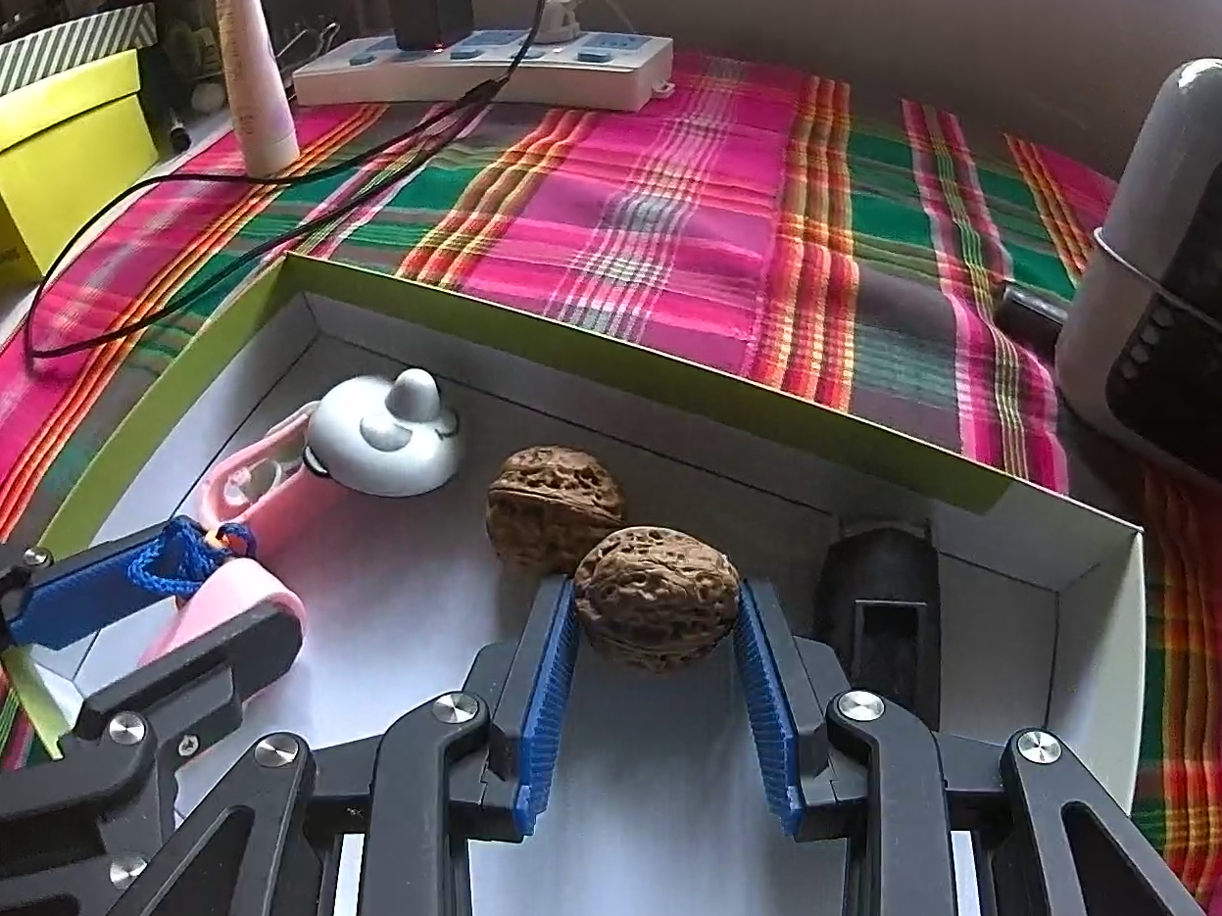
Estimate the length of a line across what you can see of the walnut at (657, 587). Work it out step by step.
Actual size: about 2.7 cm
Endpoints: (635, 666), (674, 531)
Apparent size = sqrt((674 - 635)^2 + (666 - 531)^2) = 141 px
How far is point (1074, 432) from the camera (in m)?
0.16
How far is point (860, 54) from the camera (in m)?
0.37
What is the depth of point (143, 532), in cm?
10.2
